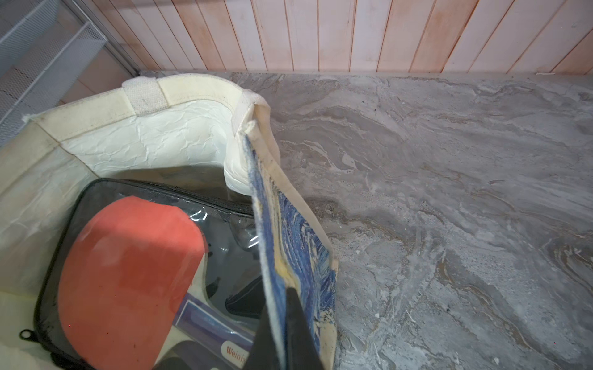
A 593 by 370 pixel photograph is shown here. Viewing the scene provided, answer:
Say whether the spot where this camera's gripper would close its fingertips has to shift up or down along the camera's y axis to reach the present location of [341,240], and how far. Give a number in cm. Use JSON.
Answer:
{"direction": "down", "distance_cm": 4.2}

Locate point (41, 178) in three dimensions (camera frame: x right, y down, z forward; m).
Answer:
(-0.245, -0.004, 0.208)

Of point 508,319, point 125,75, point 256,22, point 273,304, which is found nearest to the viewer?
point 273,304

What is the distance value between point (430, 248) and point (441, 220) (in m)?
0.048

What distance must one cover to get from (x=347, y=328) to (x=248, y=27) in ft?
2.060

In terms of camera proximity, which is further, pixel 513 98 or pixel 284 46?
pixel 284 46

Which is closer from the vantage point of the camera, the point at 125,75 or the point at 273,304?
the point at 273,304

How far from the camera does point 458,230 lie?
1.070 ft

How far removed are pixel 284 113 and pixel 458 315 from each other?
0.458 metres

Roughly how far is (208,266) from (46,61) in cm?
66.1

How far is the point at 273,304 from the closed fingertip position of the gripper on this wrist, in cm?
3.1

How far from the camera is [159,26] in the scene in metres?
0.586

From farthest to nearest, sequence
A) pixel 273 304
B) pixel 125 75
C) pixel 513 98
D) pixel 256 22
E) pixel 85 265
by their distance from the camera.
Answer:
pixel 125 75
pixel 256 22
pixel 513 98
pixel 85 265
pixel 273 304

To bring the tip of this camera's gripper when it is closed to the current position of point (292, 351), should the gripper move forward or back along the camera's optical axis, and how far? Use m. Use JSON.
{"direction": "back", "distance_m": 0.031}

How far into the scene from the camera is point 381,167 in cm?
39.1

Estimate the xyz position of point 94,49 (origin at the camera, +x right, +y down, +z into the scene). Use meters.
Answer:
(-0.524, -0.342, 0.570)

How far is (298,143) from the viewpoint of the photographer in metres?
0.454

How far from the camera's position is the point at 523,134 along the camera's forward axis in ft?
1.183

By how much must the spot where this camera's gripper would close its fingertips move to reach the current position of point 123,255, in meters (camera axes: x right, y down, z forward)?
(-0.169, 0.018, 0.116)

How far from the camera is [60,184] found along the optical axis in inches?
8.74

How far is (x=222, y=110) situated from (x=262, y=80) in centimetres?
41.1

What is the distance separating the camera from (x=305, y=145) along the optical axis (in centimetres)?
44.7

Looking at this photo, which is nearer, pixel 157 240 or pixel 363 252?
pixel 157 240

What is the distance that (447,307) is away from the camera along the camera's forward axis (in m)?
0.293

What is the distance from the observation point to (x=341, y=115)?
17.99 inches

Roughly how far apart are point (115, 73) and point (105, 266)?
66.7 cm

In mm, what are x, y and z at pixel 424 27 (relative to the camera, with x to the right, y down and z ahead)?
(275, -284, 407)
